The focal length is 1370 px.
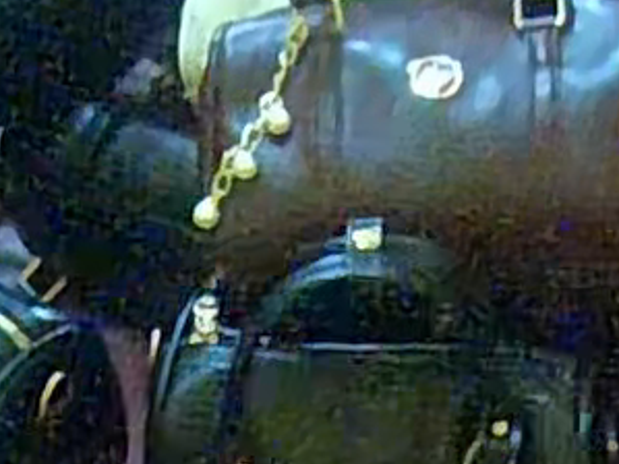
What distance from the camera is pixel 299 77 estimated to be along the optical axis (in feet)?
2.15

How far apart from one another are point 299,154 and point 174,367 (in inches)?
4.64

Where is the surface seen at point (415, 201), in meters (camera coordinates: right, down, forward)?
(0.050, -0.014, 0.654)

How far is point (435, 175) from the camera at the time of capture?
2.135 feet

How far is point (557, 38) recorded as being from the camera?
0.64 m

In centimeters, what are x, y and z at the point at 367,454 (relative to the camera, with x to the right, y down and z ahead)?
(2.9, 11.0, 67.8)

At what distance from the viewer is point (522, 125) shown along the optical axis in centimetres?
64.2

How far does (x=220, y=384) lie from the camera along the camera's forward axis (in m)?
0.65

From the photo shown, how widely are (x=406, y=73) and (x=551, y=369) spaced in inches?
6.63

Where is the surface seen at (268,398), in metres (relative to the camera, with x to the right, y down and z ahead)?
(-0.020, 0.080, 0.660)

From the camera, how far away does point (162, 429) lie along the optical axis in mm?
659

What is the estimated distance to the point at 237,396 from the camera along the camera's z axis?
0.66m

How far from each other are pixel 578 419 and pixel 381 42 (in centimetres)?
21.9

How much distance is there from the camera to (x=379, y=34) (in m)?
0.65

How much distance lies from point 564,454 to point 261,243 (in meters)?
0.19

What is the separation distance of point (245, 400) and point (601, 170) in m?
0.21

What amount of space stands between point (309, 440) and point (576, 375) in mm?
142

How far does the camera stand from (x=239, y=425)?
65.8 cm
